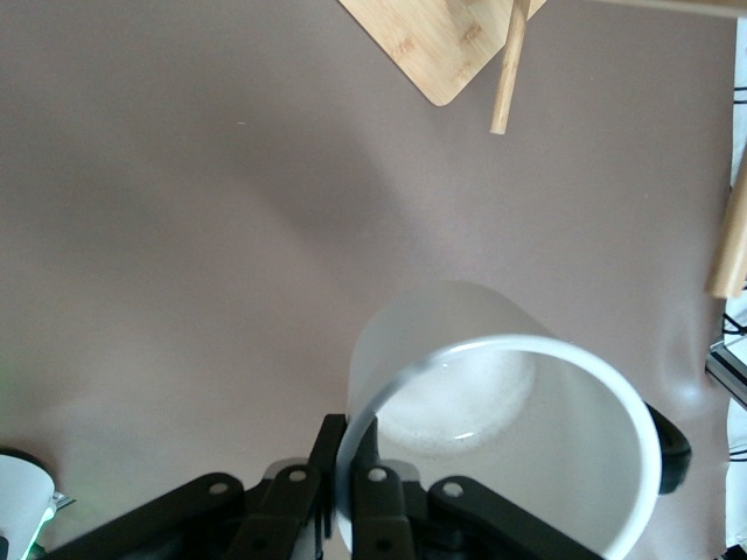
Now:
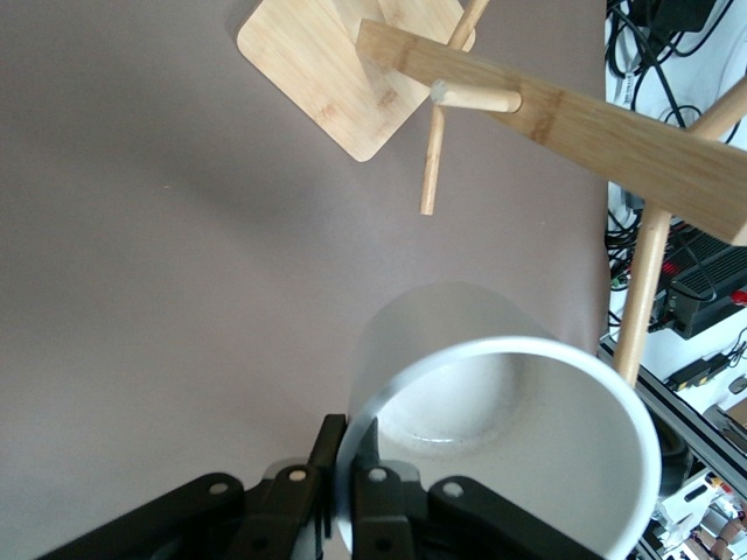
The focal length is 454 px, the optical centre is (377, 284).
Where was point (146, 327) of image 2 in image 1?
[216, 270]
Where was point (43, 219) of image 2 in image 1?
[128, 149]
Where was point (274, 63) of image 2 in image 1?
out of view
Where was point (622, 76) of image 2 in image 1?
out of view
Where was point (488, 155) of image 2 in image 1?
[583, 109]
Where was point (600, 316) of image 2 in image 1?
[712, 318]
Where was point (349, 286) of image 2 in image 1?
[420, 249]
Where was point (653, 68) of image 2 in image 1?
out of view
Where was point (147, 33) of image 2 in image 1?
out of view
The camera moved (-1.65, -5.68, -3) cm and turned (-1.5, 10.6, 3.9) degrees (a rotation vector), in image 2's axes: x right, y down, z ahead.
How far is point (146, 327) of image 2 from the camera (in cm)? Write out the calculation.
Same point in image 1: (216, 270)
Lens distortion: small
Without the rotation = (216, 270) rotated by (1.5, -10.6, -3.9) degrees = (112, 271)
Parallax in y = 271 - 327 = -56 px
Pixels from centre = 271 - 284 = -13 px
Depth = (focal length * move down - pixels from centre * move ahead) / parallax = (454 * (-5.68) - (-13) * (-3)) / (-56) = (-2578.72 - 39) / (-56) = -2617.72 / (-56) = 46.7 cm
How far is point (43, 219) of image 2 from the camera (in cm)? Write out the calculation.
Same point in image 1: (128, 149)
Lens distortion: small
Without the rotation = (128, 149) rotated by (1.5, -10.6, -3.9) degrees = (-9, 139)
Parallax in y = 139 - 219 = -80 px
Pixels from centre = 139 - 284 = -145 px
Depth = (focal length * move down - pixels from centre * move ahead) / parallax = (454 * (-5.68) - (-145) * (-3)) / (-80) = (-2578.72 - 435) / (-80) = -3013.72 / (-80) = 37.7 cm
